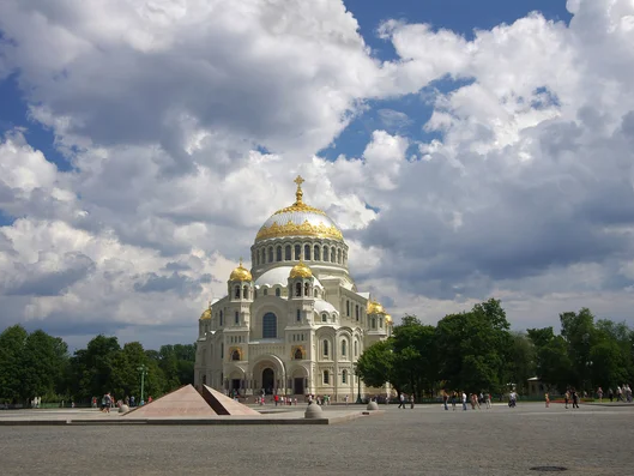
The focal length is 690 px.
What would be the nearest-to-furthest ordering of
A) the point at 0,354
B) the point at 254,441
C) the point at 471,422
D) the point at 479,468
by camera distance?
the point at 479,468
the point at 254,441
the point at 471,422
the point at 0,354

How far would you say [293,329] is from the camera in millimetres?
69998

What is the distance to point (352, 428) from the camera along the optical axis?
882 inches

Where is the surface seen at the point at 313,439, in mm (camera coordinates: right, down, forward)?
(-92, 5243, 17911)

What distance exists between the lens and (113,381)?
62.0 meters

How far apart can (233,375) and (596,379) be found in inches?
1370

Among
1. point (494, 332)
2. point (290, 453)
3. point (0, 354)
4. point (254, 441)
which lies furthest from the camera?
point (0, 354)

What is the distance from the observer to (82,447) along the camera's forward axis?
1643 cm

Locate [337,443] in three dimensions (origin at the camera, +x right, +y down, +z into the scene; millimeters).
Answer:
(494, 4959, 16633)

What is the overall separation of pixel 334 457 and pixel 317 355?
57545 mm

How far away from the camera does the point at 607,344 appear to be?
56651 mm

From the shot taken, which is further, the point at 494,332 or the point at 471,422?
the point at 494,332

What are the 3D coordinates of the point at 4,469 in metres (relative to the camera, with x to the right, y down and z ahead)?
(-5.45, 4.04, 12.11)

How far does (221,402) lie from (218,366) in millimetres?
43689

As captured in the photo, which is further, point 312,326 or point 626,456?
point 312,326

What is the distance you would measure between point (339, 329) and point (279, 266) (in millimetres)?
11922

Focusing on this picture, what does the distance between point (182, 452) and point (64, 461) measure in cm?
243

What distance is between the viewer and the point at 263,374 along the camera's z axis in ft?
233

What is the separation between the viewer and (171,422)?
25.8 m

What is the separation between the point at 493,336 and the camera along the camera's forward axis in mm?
52457

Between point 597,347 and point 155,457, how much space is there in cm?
5026

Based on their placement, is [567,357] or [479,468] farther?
[567,357]

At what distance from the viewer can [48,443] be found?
18.1 m
